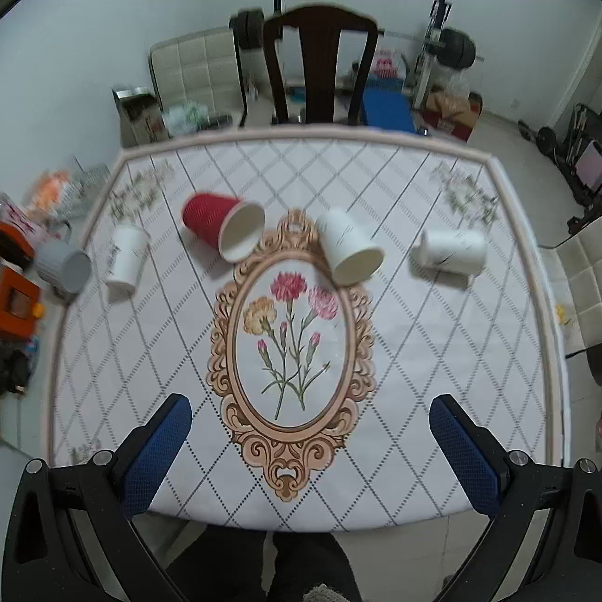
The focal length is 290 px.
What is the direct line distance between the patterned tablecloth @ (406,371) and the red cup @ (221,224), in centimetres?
Roughly 30.6 centimetres.
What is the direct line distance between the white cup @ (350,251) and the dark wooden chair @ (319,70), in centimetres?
Roughly 98.2 centimetres.
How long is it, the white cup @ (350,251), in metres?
About 0.109 metres.
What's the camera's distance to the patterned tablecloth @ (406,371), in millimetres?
Roughly 358 millimetres.
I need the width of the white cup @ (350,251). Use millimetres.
It measures about 64 millimetres.
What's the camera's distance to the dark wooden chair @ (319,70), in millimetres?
That's 802 millimetres.
